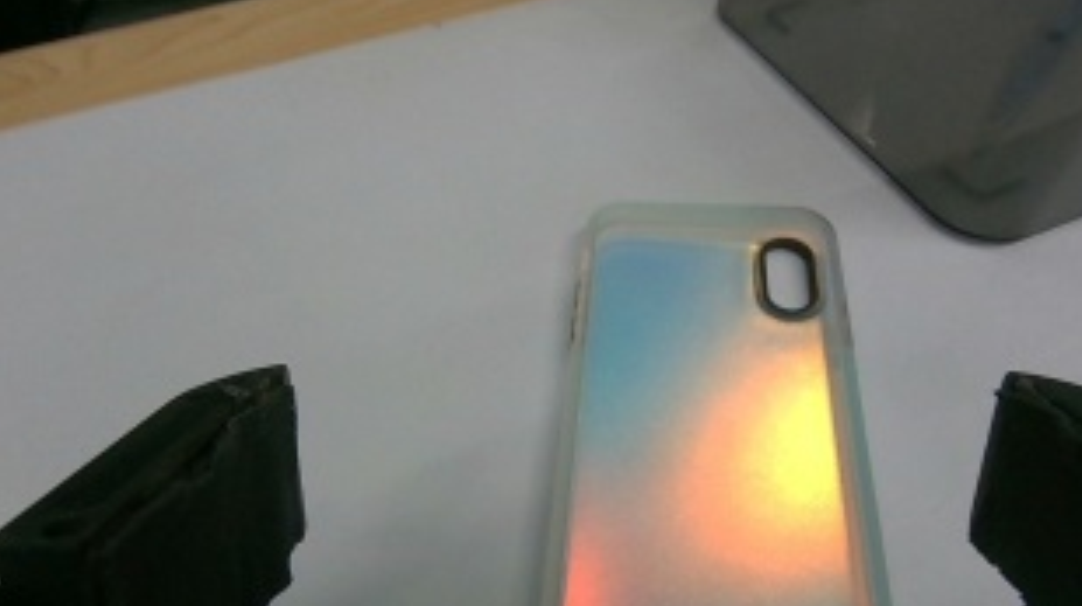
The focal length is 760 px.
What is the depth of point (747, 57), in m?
0.29
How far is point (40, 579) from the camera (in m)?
0.06
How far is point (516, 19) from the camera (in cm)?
31.1
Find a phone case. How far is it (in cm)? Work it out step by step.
Pixel: (712, 485)
Opposite edges: (558, 469), (866, 469)
Size in the image = 866 − 558 = 308 px
Real size ≈ 7.6 cm
Depth = focal length × real size ÷ size in the image = 760 × 7.6 ÷ 308 = 18.8 cm
